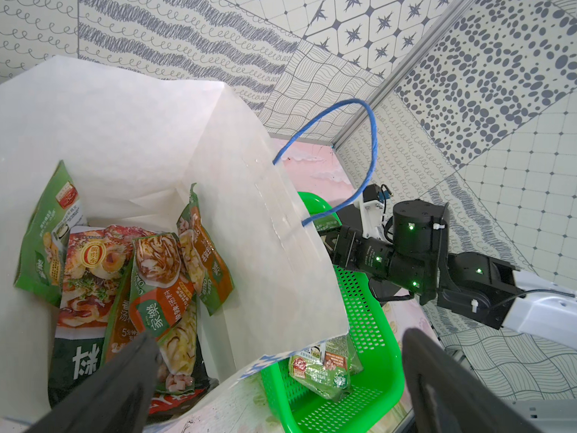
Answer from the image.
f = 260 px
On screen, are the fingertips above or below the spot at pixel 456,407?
Above.
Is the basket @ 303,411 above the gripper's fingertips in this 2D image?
No.
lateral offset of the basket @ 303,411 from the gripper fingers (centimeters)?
Right by 3.8 cm.
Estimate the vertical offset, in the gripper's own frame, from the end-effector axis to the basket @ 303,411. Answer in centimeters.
Down by 37.9 cm.
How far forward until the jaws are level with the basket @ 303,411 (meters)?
0.158 m.
